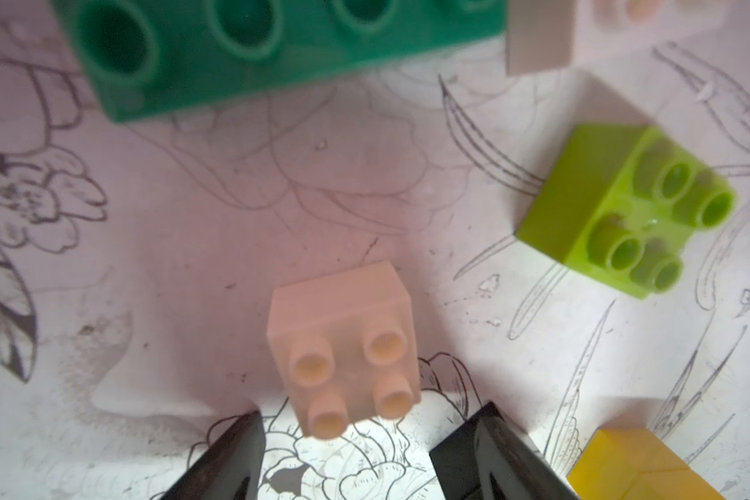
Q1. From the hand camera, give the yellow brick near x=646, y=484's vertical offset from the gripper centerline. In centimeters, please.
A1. down 3.5

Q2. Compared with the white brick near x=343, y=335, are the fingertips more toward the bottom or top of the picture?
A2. bottom

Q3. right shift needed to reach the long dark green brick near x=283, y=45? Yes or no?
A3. no

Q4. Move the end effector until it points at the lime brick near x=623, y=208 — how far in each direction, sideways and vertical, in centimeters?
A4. right 5.6 and up 6.8

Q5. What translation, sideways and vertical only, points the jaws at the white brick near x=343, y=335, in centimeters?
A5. left 0.7 and up 4.6

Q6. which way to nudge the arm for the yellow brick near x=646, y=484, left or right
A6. right

